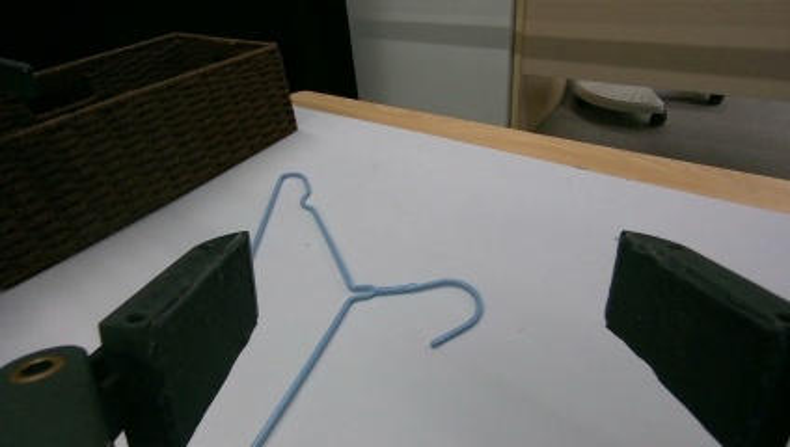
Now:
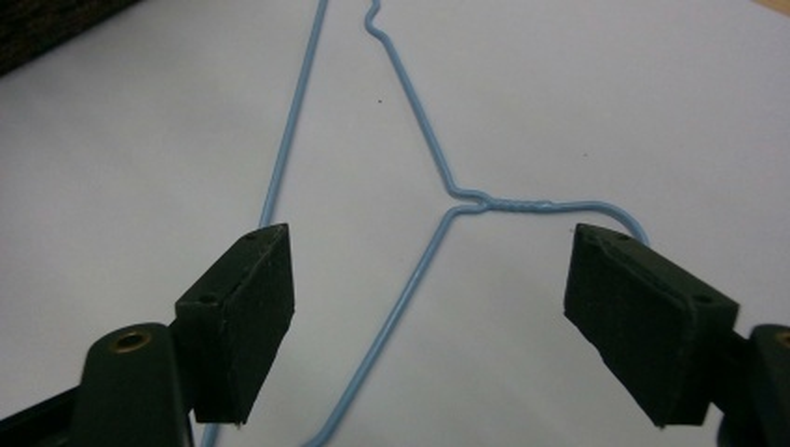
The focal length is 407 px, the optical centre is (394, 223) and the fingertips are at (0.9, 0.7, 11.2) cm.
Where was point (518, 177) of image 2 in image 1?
[395, 273]
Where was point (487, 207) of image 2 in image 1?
[373, 293]
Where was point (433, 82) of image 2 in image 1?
[342, 229]
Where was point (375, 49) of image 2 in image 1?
[306, 216]
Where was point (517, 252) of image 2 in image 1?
[393, 317]
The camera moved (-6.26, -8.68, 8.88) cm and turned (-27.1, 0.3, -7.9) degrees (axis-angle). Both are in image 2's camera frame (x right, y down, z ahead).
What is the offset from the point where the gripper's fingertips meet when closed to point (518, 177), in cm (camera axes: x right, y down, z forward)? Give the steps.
Same point in image 1: (395, 273)
Lens distortion: small
Without the rotation = (395, 273) rotated by (27.1, -0.3, 7.9) degrees = (400, 74)
Disparity in x = 400 − 518 = -118 px
Pixels from centre = 400 − 394 = 6 px
Depth = (focal length × move right − pixels from centre × move ahead) ÷ disparity = (407 × (-6.26) − 6 × 8.88) ÷ (-118) = (-2547.82 − 53.28) ÷ (-118) = -2601.1 ÷ (-118) = 22.0 cm
Right of the camera = (x − centre x) × depth ÷ focal length = (518 − 394) × 22.0 ÷ 407 = 6.7 cm
Down from the camera = (y − centre y) × depth ÷ focal length = (177 − 223) × 22.0 ÷ 407 = -2.5 cm
From the fingertips = (right, down, depth) − fingertips = (6.7, -2.5, 22.0) − (0.9, 0.7, 11.2) = (5.8, -3.2, 10.8) cm
If I closed now, would that point be between the fingertips? no
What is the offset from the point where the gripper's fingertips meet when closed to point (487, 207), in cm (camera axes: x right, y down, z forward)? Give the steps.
Same point in image 1: (373, 293)
Lens distortion: small
Without the rotation = (373, 293) rotated by (27.1, -0.3, 7.9) degrees = (374, 93)
Disparity in y = 93 − 207 = -114 px
Pixels from centre = 93 − 223 = -130 px
Depth = (focal length × move down − pixels from centre × move ahead) ÷ disparity = (407 × (-8.68) − (-130) × 8.88) ÷ (-114) = (-3532.76 − (-1154.4)) ÷ (-114) = -2378.36 ÷ (-114) = 20.9 cm
Right of the camera = (x − centre x) × depth ÷ focal length = (487 − 394) × 20.9 ÷ 407 = 4.8 cm
Down from the camera = (y − centre y) × depth ÷ focal length = (207 − 223) × 20.9 ÷ 407 = -0.8 cm
From the fingertips = (right, down, depth) − fingertips = (4.8, -0.8, 20.9) − (0.9, 0.7, 11.2) = (3.9, -1.5, 9.7) cm
If I closed now, would that point be between the fingertips? no
